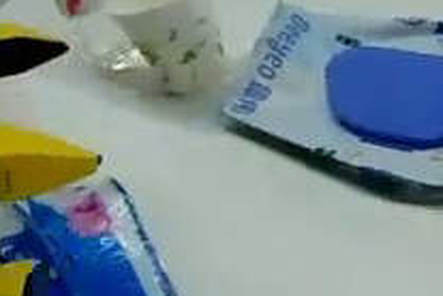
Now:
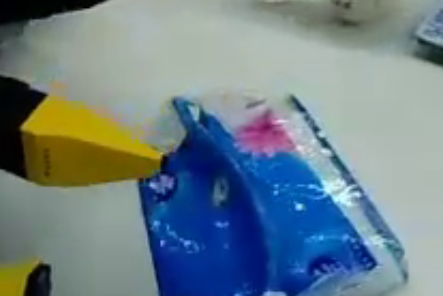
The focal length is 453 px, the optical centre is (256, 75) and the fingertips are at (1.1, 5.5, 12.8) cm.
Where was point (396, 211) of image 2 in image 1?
[192, 290]
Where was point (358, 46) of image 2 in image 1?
[178, 120]
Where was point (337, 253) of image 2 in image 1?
out of view
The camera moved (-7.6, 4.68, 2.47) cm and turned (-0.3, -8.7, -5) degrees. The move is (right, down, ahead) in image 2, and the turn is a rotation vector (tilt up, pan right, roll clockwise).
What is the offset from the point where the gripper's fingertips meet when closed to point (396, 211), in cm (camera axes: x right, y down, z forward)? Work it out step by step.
Same point in image 1: (192, 290)
Lens distortion: too large to triangulate
Depth ≈ 19.8 cm
Right of the camera ≈ 6.6 cm
Down from the camera ≈ 6.3 cm
Offset = (right, down, depth) − fingertips = (6.6, 6.3, 19.8) − (1.1, 5.5, 12.8) = (5.5, 0.8, 7.0) cm
Between the fingers? no
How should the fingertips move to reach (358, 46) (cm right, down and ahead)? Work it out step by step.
Same point in image 1: (178, 120)
Lens distortion: small
Without the rotation = (178, 120) rotated by (0.3, 8.7, 5) degrees = (244, 113)
Parallax in x = 244 − 358 = -114 px
Pixels from centre = 244 − 256 = -12 px
Depth = (focal length × move right − pixels from centre × move ahead) / parallax = (453 × (-7.6) − (-12) × 2.47) / (-114) = (-3442.8 − (-29.64)) / (-114) = -3413.16 / (-114) = 29.9 cm
Right of the camera ≈ 6.9 cm
Down from the camera ≈ -2.0 cm
Offset = (right, down, depth) − fingertips = (6.9, -2.0, 29.9) − (1.1, 5.5, 12.8) = (5.8, -7.5, 17.1) cm
Between the fingers? no
